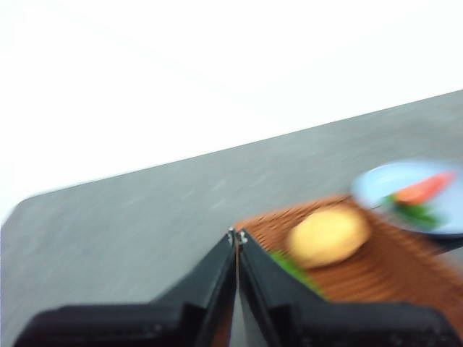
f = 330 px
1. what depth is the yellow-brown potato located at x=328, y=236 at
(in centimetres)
About 37.9 cm from the camera.
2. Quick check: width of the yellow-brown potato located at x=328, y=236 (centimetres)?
Roughly 6.4 cm.
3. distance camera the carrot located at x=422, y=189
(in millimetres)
About 512 mm.
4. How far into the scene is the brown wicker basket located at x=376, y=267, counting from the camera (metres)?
The brown wicker basket located at x=376, y=267 sits about 0.391 m away.
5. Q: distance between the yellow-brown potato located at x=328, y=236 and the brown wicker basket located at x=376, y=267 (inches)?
Approximately 2.9 in.
